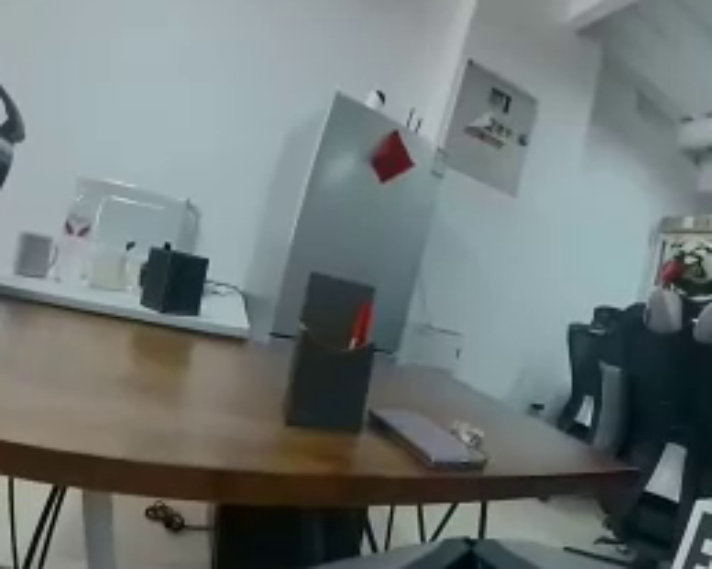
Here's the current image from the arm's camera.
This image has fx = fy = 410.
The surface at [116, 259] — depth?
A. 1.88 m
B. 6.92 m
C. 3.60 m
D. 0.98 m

D

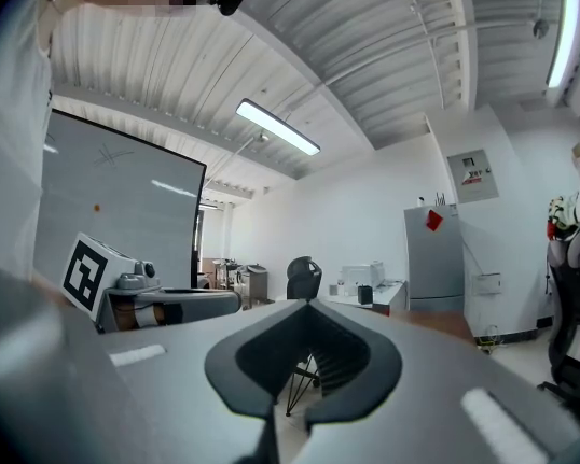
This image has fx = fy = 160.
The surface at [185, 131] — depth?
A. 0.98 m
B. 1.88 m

B

